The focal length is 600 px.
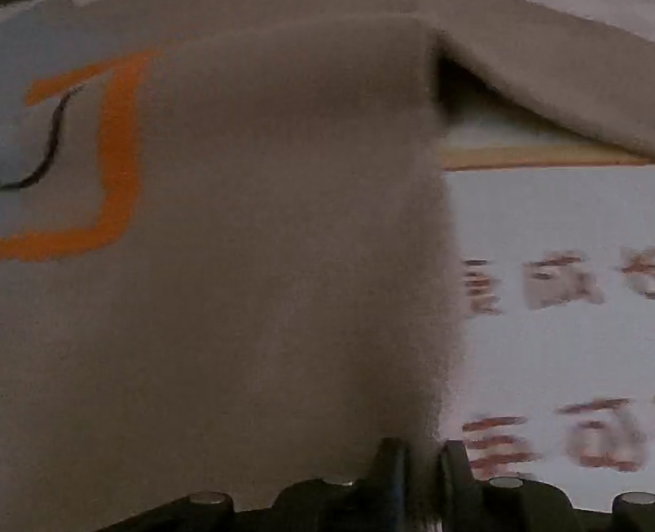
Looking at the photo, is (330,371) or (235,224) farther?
(235,224)

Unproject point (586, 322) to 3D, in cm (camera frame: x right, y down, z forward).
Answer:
(9.0, 1.9, 19.9)

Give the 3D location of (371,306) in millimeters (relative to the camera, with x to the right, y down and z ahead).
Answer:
(13, 12, 179)

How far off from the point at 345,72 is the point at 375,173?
4.7cm

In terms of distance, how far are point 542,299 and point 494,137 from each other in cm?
9.5

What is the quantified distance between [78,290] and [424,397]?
0.408 feet

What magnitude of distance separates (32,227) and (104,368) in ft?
0.29

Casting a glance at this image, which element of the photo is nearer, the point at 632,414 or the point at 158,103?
the point at 632,414

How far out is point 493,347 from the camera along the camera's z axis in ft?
0.64

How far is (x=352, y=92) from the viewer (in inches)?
9.06

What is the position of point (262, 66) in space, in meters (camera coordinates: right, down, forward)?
(-0.027, -0.079, 0.232)

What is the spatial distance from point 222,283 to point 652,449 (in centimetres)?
14.7

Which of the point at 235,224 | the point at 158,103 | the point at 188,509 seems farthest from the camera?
the point at 158,103

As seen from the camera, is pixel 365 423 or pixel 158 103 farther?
pixel 158 103

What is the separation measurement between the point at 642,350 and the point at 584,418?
0.04 m

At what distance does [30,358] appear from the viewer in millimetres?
185

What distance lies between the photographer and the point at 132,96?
242mm

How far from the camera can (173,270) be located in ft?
0.66

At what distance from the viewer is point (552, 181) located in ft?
0.81

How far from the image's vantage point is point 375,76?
23.0 centimetres

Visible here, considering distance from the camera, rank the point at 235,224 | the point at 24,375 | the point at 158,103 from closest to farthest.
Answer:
the point at 24,375, the point at 235,224, the point at 158,103

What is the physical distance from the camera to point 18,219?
237 mm

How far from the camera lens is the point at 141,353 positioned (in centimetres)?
18.1
